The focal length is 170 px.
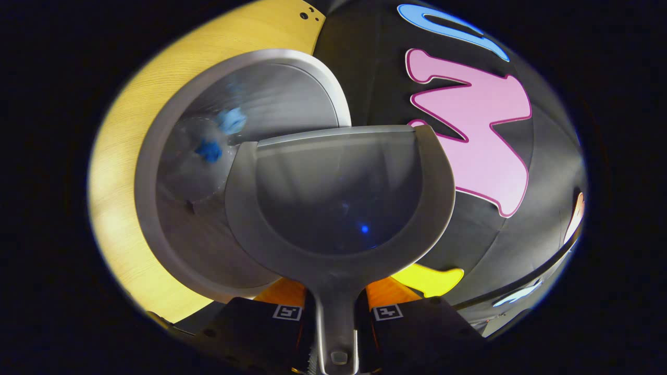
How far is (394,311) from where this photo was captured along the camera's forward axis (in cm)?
6.1

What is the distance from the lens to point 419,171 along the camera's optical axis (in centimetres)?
14.9

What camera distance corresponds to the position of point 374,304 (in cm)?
7.5

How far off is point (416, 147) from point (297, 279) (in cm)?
17.5

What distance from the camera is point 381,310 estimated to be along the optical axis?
0.211ft

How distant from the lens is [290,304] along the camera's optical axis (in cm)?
7.6

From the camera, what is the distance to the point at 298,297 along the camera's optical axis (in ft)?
0.277

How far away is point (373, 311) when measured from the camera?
6.4 centimetres

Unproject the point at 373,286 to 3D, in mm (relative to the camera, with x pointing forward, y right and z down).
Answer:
(97, 27, 75)

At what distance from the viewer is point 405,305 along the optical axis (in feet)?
0.209

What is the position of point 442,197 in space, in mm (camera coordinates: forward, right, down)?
(123, 94, 6)

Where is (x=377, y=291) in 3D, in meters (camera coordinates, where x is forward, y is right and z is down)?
(0.089, 0.028, 0.075)

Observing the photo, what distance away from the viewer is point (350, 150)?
0.523 feet
